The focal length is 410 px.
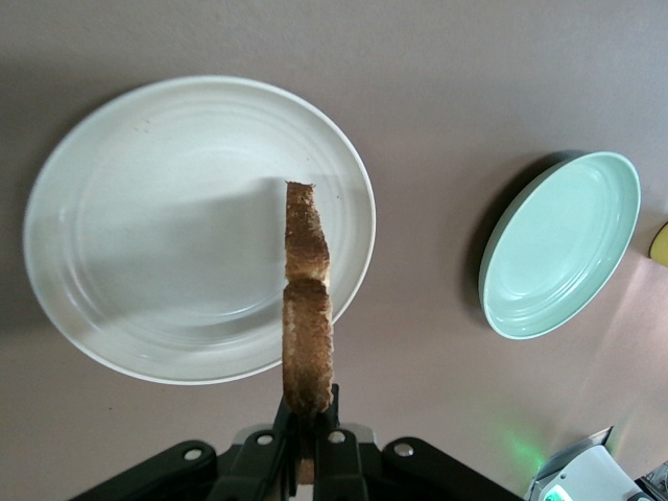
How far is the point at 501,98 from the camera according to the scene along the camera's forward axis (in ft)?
1.012

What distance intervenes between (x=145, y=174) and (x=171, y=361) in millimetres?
127

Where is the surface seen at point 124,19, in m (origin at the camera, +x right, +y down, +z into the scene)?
(-0.104, -0.115, 0.196)

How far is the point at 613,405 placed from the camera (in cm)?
70.1

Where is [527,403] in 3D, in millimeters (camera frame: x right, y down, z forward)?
(264, 206, 558)

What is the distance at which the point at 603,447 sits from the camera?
76.7 cm

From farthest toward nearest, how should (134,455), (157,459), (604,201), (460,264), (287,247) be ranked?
1. (604,201)
2. (460,264)
3. (134,455)
4. (287,247)
5. (157,459)

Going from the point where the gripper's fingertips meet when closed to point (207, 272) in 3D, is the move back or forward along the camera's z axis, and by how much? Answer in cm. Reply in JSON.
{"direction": "forward", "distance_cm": 9.1}

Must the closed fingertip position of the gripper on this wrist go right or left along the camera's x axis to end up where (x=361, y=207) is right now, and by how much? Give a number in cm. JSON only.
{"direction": "right", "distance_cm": 2.7}

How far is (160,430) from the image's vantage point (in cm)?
31.4

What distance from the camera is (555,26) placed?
0.983ft

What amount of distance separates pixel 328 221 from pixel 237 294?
80 mm

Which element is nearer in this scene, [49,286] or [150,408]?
[49,286]

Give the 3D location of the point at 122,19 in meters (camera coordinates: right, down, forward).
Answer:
(-0.105, -0.115, 0.195)

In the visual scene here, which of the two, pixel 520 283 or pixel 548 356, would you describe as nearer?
pixel 520 283

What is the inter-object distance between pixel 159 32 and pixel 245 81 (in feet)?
0.164

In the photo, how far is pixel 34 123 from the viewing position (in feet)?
0.654

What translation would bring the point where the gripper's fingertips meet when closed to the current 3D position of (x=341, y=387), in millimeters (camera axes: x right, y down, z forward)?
(15, 62, 215)

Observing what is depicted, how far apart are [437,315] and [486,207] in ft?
0.369

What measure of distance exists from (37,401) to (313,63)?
27.9cm

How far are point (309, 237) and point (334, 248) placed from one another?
0.131m

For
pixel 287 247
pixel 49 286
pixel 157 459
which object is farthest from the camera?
pixel 49 286

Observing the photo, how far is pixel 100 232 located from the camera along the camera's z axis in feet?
0.724

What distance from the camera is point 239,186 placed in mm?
245

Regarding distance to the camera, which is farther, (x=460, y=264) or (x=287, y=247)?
(x=460, y=264)

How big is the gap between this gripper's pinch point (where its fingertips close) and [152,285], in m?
0.137

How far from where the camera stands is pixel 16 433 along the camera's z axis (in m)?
0.265
